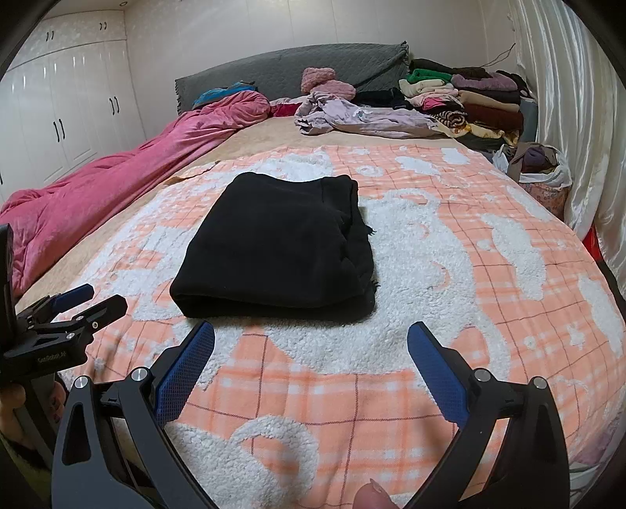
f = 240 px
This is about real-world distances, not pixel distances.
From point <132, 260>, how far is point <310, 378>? 14.5 in.
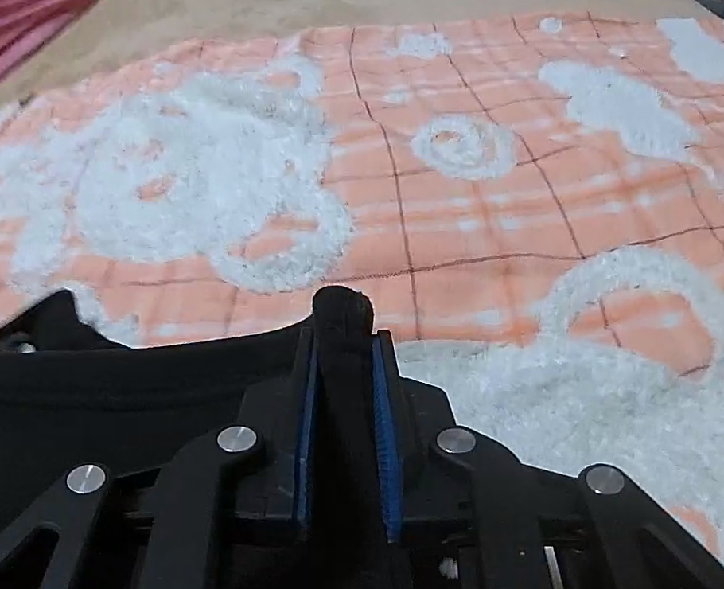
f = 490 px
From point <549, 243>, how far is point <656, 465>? 4.6 in.
